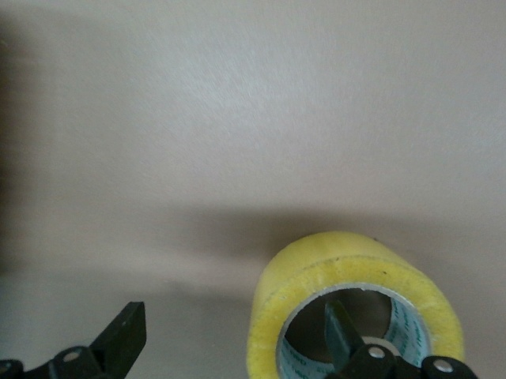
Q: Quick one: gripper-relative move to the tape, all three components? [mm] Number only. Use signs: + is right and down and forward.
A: [45, -32, -21]
